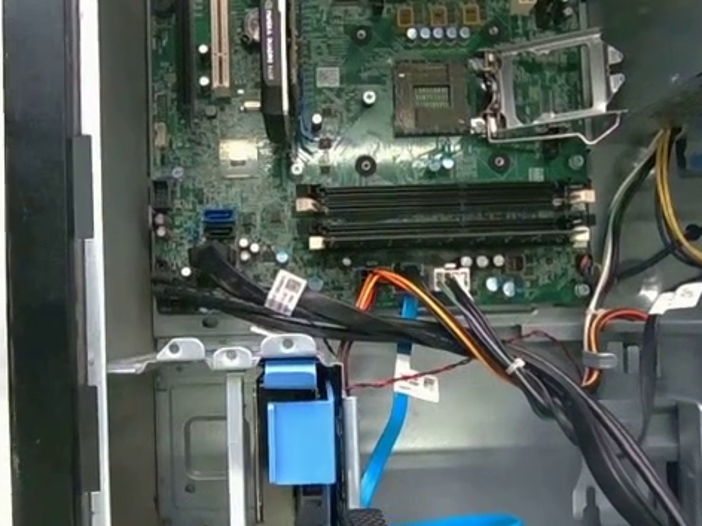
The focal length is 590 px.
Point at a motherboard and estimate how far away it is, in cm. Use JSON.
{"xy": [336, 140], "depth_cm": 33.4}
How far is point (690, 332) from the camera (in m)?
0.242
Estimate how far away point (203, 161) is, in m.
0.334
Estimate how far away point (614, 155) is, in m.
0.343
